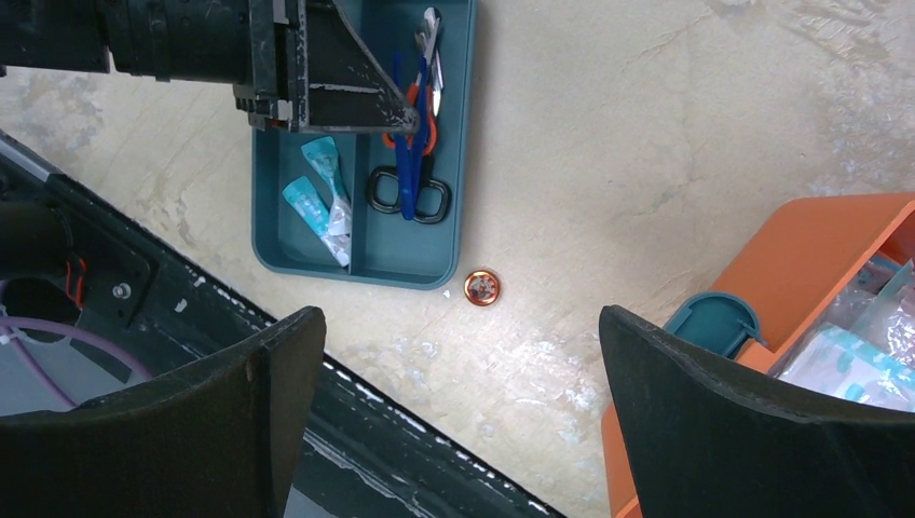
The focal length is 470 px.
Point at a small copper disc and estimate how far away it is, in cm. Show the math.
Position in the image: (481, 285)
Opposite edges: (464, 288), (500, 288)
Apparent span = 500 − 464 = 36 px
Real span ≈ 2.6 cm
Distance = focal length × real span ÷ apparent span = 470 × 2.6 ÷ 36 = 33.9 cm
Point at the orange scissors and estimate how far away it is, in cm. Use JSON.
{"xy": [429, 48], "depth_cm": 32.0}
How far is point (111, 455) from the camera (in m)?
0.060
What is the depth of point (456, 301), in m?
0.349
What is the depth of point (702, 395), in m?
0.085
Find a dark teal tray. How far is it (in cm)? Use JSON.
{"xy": [405, 250], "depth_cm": 35.0}
